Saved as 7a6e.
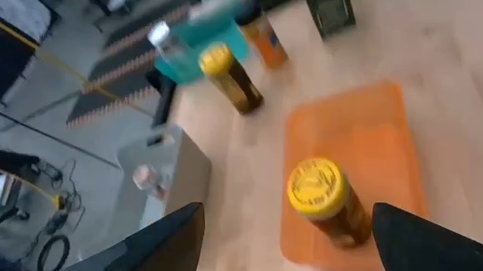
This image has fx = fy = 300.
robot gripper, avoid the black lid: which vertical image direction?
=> down
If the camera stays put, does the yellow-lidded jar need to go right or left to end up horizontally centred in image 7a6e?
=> left
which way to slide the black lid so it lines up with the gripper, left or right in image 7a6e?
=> right
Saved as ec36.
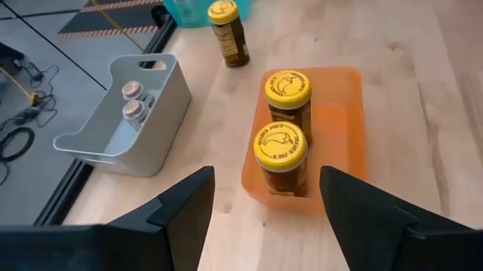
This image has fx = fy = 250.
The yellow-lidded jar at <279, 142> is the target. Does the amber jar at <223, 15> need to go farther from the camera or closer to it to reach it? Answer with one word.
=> closer
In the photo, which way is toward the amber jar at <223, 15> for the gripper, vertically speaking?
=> up
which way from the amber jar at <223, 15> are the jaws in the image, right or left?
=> right
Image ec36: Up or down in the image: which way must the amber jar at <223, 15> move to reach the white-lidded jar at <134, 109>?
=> down
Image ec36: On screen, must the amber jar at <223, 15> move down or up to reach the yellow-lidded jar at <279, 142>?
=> down
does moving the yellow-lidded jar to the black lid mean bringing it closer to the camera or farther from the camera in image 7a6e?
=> farther
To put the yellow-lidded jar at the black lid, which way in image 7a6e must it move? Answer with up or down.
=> up
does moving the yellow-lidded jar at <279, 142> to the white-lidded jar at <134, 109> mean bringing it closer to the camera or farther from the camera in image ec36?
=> farther
